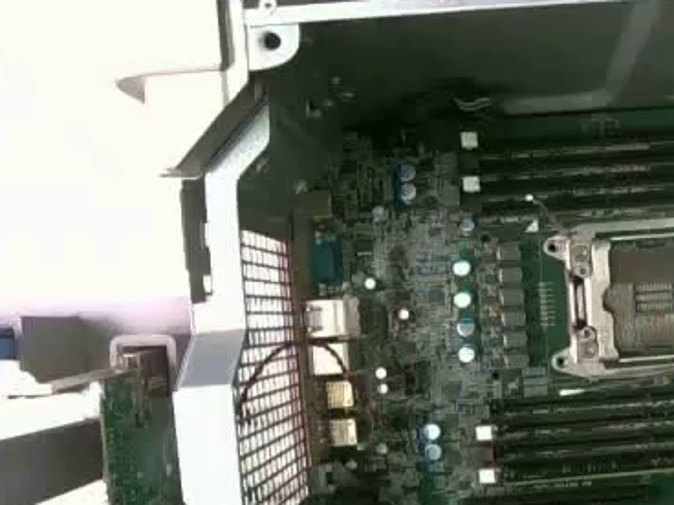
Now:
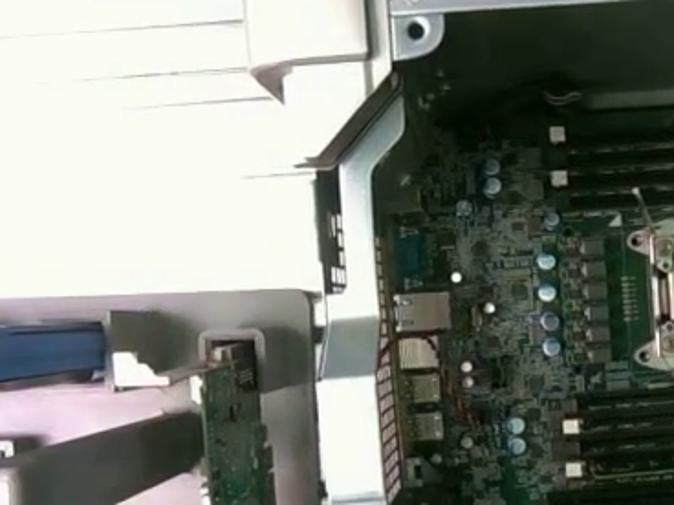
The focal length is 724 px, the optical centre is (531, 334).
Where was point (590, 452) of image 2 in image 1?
[505, 459]
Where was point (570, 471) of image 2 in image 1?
[484, 477]
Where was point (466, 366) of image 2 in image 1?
[380, 372]
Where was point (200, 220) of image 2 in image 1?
[122, 225]
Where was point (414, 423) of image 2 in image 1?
[328, 429]
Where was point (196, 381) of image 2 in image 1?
[96, 388]
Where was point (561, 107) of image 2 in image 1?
[474, 112]
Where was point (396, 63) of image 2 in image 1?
[254, 72]
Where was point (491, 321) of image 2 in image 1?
[408, 326]
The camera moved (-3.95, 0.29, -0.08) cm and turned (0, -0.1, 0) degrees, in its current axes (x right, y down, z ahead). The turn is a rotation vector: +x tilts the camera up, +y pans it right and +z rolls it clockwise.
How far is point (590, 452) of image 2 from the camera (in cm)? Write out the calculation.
Same point in image 1: (505, 459)
Lens distortion: small
Corrected for the turn = (505, 459) rotated by (0, 0.1, 0) degrees = (506, 459)
Shift in x = 506 - 590 = -84 px
Pixels from centre = 506 - 531 = -25 px
Depth = (focal length × move right - pixels from centre × move ahead) / shift = (724 × (-3.95) - (-25) × (-0.08)) / (-84) = (-2859.8 - 2) / (-84) = -2861.8 / (-84) = 34.1 cm
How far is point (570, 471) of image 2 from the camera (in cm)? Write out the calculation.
Same point in image 1: (484, 477)
Lens distortion: small
Corrected for the turn = (484, 477) rotated by (0, 0.1, 0) degrees = (485, 477)
Shift in x = 485 - 570 = -85 px
Pixels from centre = 485 - 531 = -46 px
Depth = (focal length × move right - pixels from centre × move ahead) / shift = (724 × (-3.95) - (-46) × (-0.08)) / (-85) = (-2859.8 - 3.68) / (-85) = -2863.48 / (-85) = 33.7 cm
